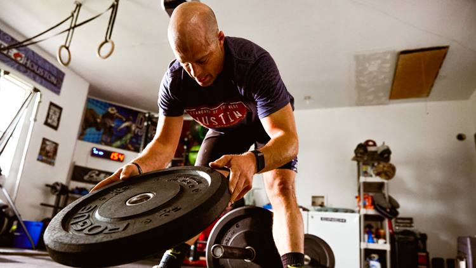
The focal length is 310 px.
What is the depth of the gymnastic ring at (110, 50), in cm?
313.5
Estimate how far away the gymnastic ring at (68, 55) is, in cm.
323.0
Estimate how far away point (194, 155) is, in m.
5.273
